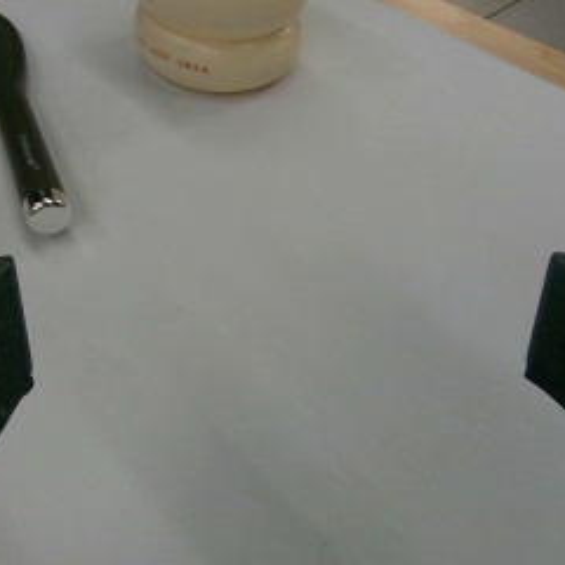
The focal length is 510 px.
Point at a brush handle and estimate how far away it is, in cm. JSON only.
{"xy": [38, 184], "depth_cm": 21.5}
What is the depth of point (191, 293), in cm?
21.3
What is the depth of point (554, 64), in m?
0.400
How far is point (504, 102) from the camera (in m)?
0.323
